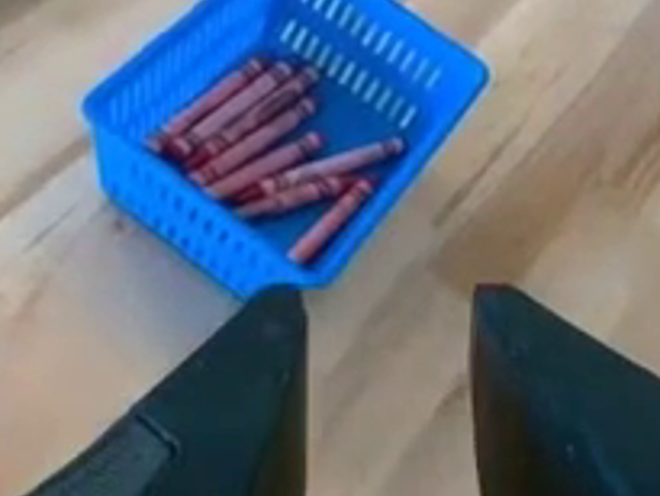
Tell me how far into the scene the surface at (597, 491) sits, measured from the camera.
7.4 cm
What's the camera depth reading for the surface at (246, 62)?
48.3 cm
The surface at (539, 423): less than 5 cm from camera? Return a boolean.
False
